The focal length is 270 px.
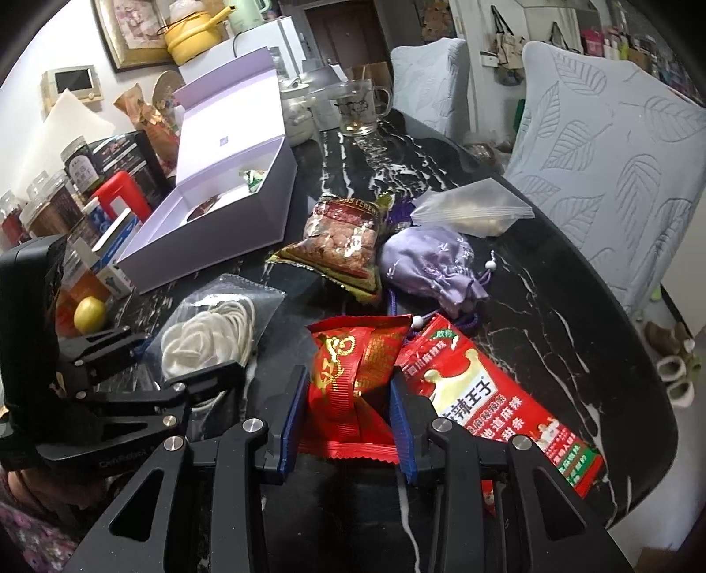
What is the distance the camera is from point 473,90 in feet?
4.32

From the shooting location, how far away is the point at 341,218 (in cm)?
17.1

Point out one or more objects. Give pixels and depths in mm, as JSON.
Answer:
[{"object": "red foil packet", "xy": [353, 379], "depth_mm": 99}, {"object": "zip bag", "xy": [472, 211], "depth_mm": 170}, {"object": "nut packet", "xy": [344, 238], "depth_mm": 167}, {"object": "lilac drawstring pouch", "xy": [432, 264], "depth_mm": 146}, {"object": "longer red snack packet", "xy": [494, 396], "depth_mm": 106}]

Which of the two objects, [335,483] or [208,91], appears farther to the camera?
[208,91]

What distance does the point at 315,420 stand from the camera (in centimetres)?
10.4

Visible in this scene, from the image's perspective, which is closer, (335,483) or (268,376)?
(335,483)

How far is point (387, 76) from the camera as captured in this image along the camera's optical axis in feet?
2.96

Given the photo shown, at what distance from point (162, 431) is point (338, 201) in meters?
0.17

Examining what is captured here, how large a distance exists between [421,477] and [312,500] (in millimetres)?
76

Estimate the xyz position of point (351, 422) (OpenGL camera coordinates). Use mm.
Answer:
(1, -48, -99)

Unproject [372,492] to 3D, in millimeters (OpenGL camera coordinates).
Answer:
(12, -91, -105)

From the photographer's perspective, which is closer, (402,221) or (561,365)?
(561,365)

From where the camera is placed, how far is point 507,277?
0.16 metres

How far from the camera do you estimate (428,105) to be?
0.57 metres

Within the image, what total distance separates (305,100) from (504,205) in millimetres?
464

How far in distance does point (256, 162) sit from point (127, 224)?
0.767 feet

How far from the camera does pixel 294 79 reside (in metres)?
0.39

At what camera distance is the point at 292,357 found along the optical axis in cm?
16.8
